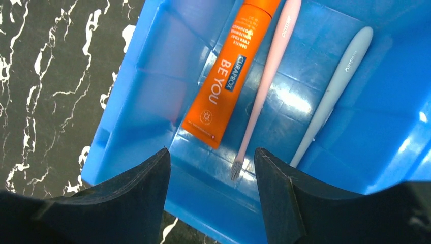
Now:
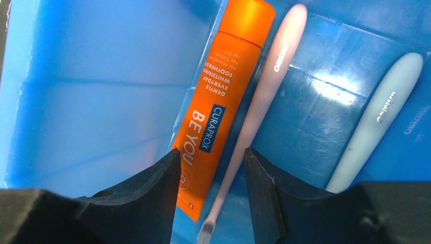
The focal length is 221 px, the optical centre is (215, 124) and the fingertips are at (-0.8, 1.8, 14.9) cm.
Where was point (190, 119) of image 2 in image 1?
[218, 66]
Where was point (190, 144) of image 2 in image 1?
[217, 85]
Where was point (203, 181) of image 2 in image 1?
[224, 116]
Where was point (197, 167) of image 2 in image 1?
[220, 105]
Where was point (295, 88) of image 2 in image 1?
[292, 49]
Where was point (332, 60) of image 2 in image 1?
[317, 31]
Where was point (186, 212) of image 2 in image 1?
[208, 143]
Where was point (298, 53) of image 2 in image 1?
[295, 25]
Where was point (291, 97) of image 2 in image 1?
[290, 56]
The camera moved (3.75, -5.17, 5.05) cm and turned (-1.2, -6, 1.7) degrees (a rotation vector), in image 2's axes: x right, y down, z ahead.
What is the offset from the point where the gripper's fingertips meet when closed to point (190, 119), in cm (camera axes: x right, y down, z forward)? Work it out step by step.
In image 1: (218, 66)
Lens distortion: small
Corrected for the turn = (218, 66) rotated by (1.2, 6, -1.7) degrees = (240, 60)
Disparity in y = 60 - 119 = -59 px
Pixels from centre = 60 - 124 = -64 px
Depth = (focal length * move down - pixels from centre * move ahead) / disparity = (221 * (-5.17) - (-64) * 5.05) / (-59) = (-1142.57 - (-323.2)) / (-59) = -819.37 / (-59) = 13.9 cm
Right of the camera = (x - centre x) * depth / focal length = (190 - 215) * 13.9 / 221 = -1.6 cm
Down from the camera = (y - centre y) * depth / focal length = (119 - 124) * 13.9 / 221 = -0.3 cm
From the fingertips = (right, down, depth) - fingertips = (-1.6, -0.3, 13.9) - (-0.8, 1.8, 14.9) = (-0.8, -2.1, -1.0) cm
Between the fingers? no
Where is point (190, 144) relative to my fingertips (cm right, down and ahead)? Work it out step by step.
In image 1: (217, 85)
Lens distortion: small
Corrected for the turn = (217, 85) rotated by (1.2, 6, -1.7) degrees = (239, 80)
Disparity in y = 80 - 144 = -64 px
Pixels from centre = 80 - 124 = -44 px
Depth = (focal length * move down - pixels from centre * move ahead) / disparity = (221 * (-5.17) - (-44) * 5.05) / (-64) = (-1142.57 - (-222.2)) / (-64) = -920.37 / (-64) = 14.4 cm
Right of the camera = (x - centre x) * depth / focal length = (190 - 215) * 14.4 / 221 = -1.6 cm
Down from the camera = (y - centre y) * depth / focal length = (144 - 124) * 14.4 / 221 = 1.3 cm
From the fingertips = (right, down, depth) - fingertips = (-1.6, 1.3, 14.4) - (-0.8, 1.8, 14.9) = (-0.8, -0.5, -0.5) cm
Between the fingers? yes
